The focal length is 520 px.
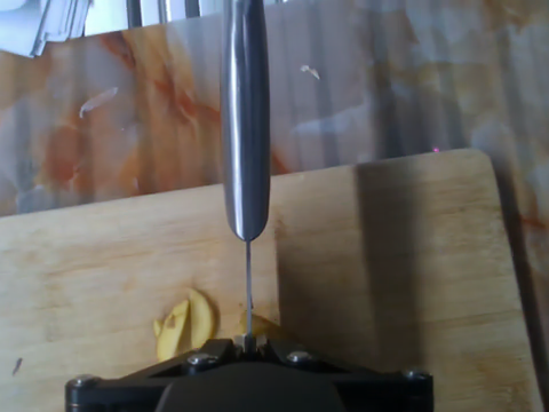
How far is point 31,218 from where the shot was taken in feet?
1.024

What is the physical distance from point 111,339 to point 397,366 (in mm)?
165

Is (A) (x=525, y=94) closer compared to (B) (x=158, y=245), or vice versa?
(B) (x=158, y=245)

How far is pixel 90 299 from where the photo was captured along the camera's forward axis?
0.304 m

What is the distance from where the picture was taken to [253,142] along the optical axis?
161 mm

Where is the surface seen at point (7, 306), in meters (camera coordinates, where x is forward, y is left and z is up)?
(0.305, 0.159, -0.059)

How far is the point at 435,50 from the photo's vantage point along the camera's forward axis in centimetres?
34.2

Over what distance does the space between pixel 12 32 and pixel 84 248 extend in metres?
0.162

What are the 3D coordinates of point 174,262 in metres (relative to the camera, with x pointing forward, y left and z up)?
(0.306, 0.060, -0.034)

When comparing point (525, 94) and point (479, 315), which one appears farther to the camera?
point (525, 94)

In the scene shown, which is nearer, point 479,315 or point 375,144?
point 479,315

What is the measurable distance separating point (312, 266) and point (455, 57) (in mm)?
167

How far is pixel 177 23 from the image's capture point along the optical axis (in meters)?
0.349

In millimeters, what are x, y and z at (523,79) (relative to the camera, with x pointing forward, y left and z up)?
(337, -160, 81)

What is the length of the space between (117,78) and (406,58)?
0.631 ft

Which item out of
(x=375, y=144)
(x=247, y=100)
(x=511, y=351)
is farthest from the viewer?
(x=375, y=144)

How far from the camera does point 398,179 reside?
1.022ft

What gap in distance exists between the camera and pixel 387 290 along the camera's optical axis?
0.302 m

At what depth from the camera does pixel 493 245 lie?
304 mm

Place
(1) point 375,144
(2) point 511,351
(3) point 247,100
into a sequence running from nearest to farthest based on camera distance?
(3) point 247,100 < (2) point 511,351 < (1) point 375,144

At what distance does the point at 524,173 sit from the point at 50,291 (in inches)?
11.74

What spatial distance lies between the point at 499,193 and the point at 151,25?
252 mm

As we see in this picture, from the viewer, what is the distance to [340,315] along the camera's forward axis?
30.0 cm
